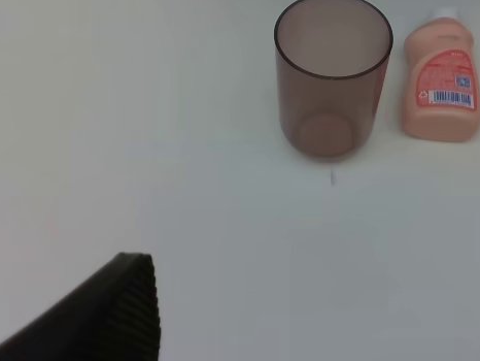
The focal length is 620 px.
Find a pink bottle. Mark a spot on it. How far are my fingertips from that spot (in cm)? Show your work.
Where the fingertips would meet: at (344, 270), depth ≈ 12.4 cm
Pink bottle: at (442, 108), depth ≈ 41.5 cm
Forward = object depth − fingertip depth = 41.5 − 12.4 = 29.1 cm
Right of the fingertips ≈ 7.3 cm
Down from the fingertips ≈ -3.6 cm
Total distance = √(forward² + right² + down²) = √(29.1² + 7.3² + (-3.6)²) = 30.2 cm
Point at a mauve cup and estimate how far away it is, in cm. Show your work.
Location: (333, 38)
Opposite edges: (277, 76), (383, 76)
Apparent size = 383 − 277 = 106 px
Actual size ≈ 6.2 cm
Depth = focal length × actual size ÷ apparent size = 620 × 6.2 ÷ 106 = 36.3 cm
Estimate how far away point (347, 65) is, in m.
0.371
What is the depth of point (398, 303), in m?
0.364
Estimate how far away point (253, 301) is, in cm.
36.1
